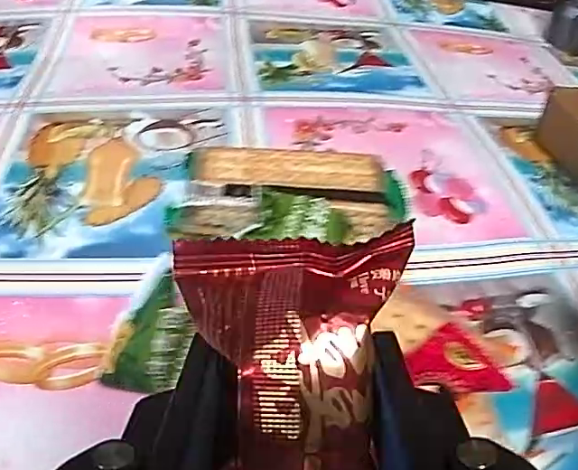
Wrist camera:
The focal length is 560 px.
Check which of the surface at column 546, row 150 and the surface at column 307, row 446 is farther from the camera.
Answer: surface at column 546, row 150
So how far away from us is the surface at column 292, row 315 in this picture in inches? No need to be exact. Digits only.
Answer: 4
is the surface at column 482, row 254 closer than 20 inches to the camera
(yes/no)
Answer: yes
Is the surface at column 436, row 357 set back farther from the camera than the surface at column 393, row 403? (yes/no)
Answer: yes
